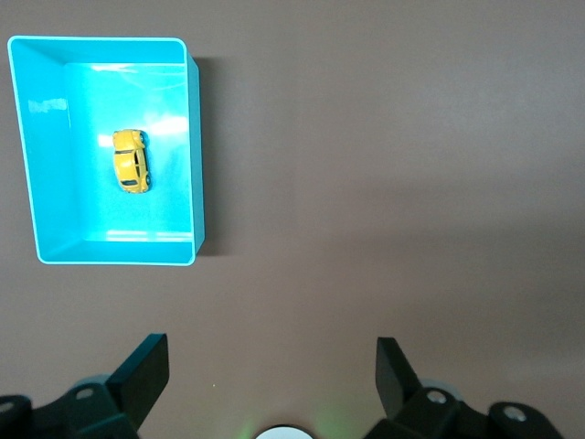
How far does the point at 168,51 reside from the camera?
0.518m

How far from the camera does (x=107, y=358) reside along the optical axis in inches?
26.48

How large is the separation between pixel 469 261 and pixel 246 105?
0.480 m

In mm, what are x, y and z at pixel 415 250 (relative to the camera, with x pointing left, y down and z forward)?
(-216, 48, 636)

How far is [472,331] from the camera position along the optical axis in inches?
26.32

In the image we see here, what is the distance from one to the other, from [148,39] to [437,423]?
53.2 cm

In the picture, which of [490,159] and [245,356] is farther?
[245,356]

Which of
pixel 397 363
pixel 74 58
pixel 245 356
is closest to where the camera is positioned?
pixel 397 363

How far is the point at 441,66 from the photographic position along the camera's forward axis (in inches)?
22.64

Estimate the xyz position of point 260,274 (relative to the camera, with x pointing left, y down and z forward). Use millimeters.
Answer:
(62, 93, 642)

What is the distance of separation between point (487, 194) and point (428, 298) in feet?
0.702

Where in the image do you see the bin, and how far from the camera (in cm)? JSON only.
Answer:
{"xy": [36, 147], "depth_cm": 51.2}

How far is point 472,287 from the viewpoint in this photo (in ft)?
2.136

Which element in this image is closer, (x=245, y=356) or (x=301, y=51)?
(x=301, y=51)

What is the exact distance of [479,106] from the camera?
23.16 inches

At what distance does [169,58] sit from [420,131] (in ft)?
1.387

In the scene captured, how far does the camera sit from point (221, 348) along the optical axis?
26.40 inches

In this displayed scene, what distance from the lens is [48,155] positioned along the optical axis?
537 millimetres
